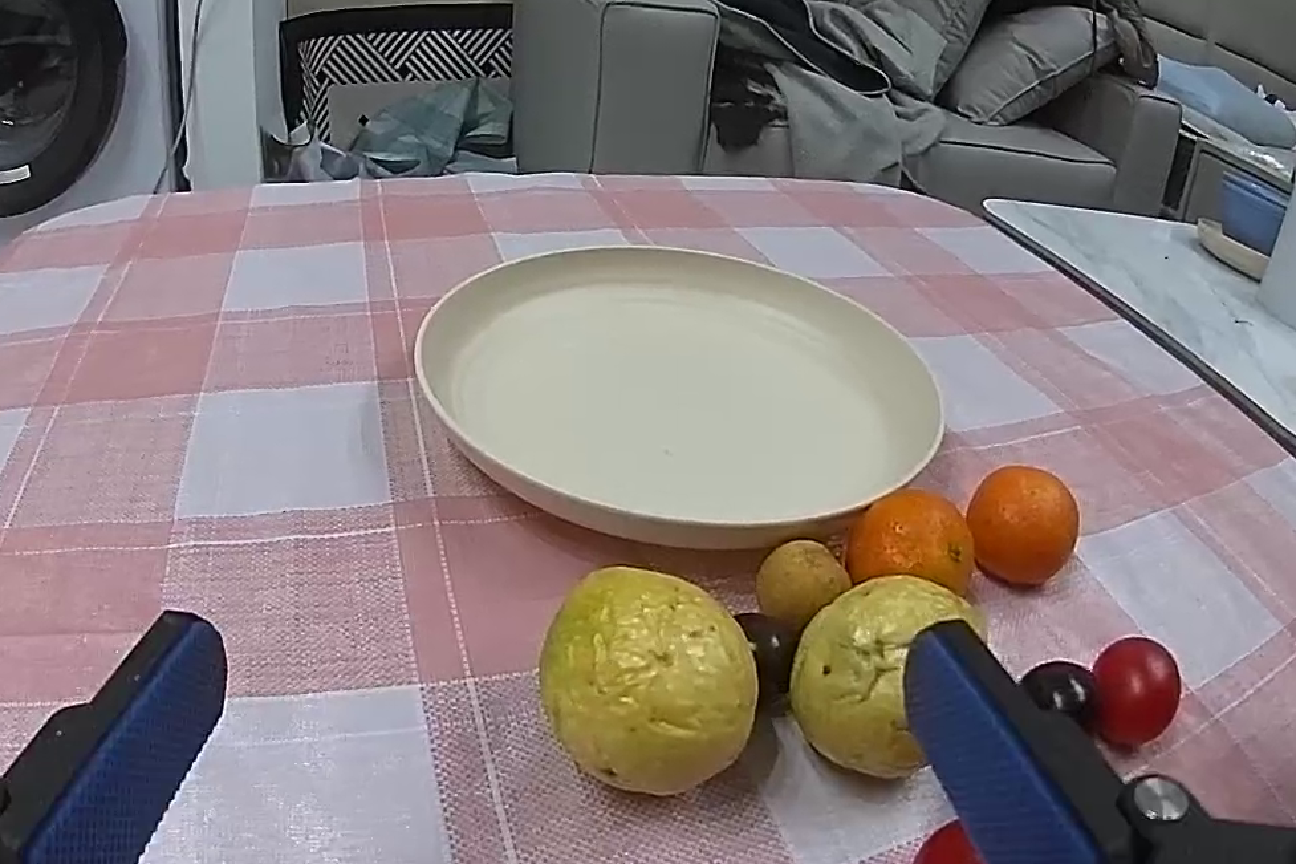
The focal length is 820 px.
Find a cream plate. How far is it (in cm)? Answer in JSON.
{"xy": [648, 393], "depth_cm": 31.6}
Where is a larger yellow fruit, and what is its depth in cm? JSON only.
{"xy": [648, 668], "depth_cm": 15.4}
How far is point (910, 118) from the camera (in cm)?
125.0
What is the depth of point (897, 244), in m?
0.498
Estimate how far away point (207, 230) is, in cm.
44.7
